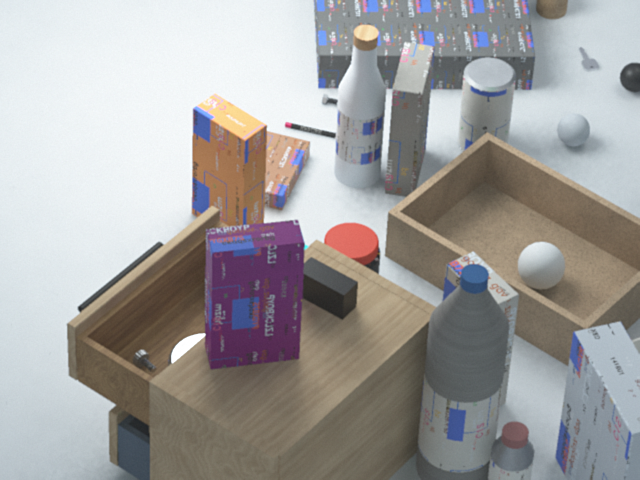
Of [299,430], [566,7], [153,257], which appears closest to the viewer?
[299,430]

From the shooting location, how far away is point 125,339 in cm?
309.6

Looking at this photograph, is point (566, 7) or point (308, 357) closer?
point (308, 357)

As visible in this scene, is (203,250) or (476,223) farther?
(476,223)

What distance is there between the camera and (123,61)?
3.652 metres

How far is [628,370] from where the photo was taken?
2981 mm

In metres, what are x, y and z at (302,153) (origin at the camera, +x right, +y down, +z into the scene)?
(-0.022, -0.111, 3.493)

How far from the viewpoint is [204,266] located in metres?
3.169

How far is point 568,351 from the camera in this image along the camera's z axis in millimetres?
3257

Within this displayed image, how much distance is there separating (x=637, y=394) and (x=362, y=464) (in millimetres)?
321

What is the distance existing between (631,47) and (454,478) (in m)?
0.859

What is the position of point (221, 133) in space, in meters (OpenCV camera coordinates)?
(-0.119, -0.129, 3.305)

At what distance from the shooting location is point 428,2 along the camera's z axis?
12.055 ft

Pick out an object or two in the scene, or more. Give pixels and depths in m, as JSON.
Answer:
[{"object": "bottle", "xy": [512, 454], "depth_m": 3.057}]

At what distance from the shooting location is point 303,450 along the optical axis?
9.515 feet

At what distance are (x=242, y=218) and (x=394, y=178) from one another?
217 millimetres

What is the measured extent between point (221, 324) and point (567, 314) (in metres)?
0.515

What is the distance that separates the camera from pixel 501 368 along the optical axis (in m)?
3.004
